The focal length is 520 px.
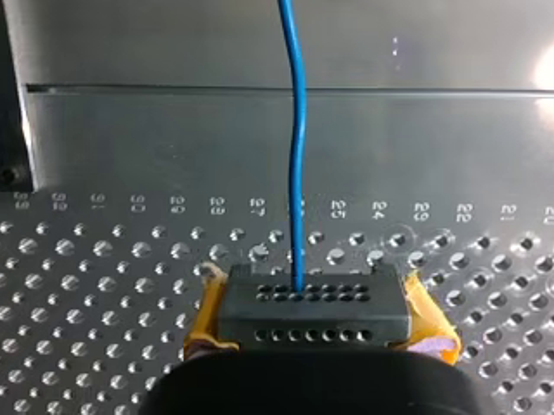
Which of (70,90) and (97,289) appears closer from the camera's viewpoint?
(70,90)

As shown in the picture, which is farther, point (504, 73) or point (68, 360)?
point (68, 360)

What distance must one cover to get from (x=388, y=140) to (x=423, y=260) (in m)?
0.062

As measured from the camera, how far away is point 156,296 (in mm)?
277

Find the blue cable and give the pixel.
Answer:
[298,156]

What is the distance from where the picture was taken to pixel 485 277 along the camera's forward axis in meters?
0.253

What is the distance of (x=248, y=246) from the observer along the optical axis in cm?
26.3

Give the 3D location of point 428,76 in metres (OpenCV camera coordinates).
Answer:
(0.067, -0.058, 0.230)

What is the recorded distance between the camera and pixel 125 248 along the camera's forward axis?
27.1 cm

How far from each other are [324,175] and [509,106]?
8.8cm

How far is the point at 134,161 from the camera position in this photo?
258mm

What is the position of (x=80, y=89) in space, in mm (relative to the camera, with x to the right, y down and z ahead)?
(-92, -55, 252)

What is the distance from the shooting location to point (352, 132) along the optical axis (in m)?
0.241

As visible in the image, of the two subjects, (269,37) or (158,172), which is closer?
(269,37)

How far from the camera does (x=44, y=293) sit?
0.285m

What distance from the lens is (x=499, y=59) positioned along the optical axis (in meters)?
0.224

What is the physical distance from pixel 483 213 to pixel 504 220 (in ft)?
0.034

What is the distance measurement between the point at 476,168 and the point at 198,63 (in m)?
0.137
